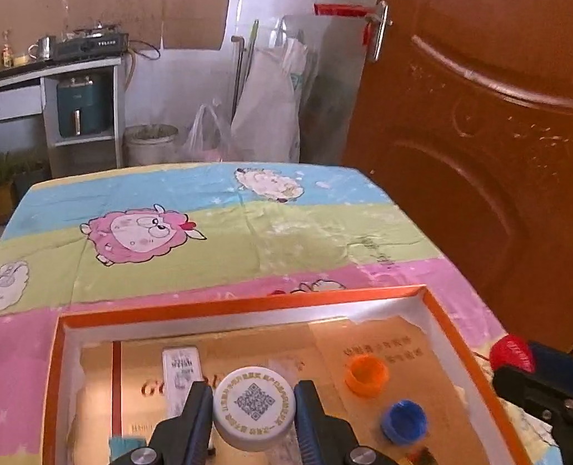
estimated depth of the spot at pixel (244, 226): 14.7in
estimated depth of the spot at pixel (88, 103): 50.7in
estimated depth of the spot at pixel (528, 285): 20.0in
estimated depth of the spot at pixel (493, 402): 7.8in
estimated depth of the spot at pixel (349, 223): 16.8in
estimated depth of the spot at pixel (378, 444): 7.3in
